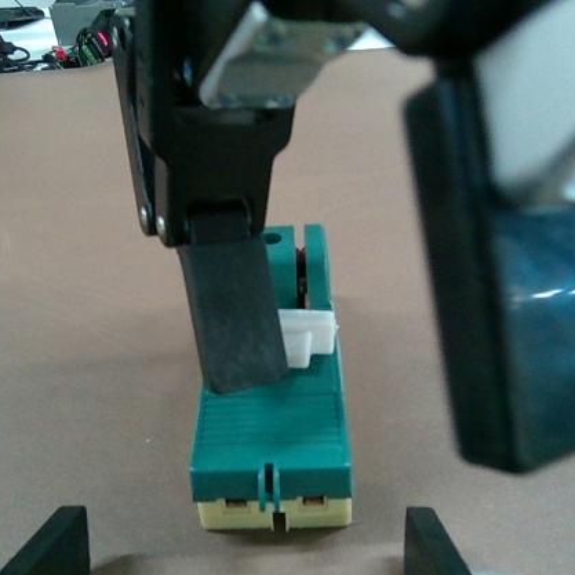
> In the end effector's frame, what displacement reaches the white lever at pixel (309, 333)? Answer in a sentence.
The hand-frame displacement from the fingertips to the white lever at pixel (309, 333) is 20 mm to the right, 63 mm up and 6 mm forward.
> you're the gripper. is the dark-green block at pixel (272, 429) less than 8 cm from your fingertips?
Yep.
